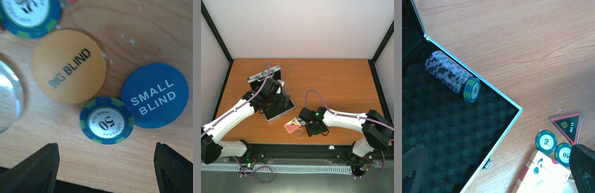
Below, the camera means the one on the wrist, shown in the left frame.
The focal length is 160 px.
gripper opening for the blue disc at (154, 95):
0.044 metres
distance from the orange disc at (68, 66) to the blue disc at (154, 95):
0.062 metres
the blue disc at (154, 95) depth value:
0.111 metres
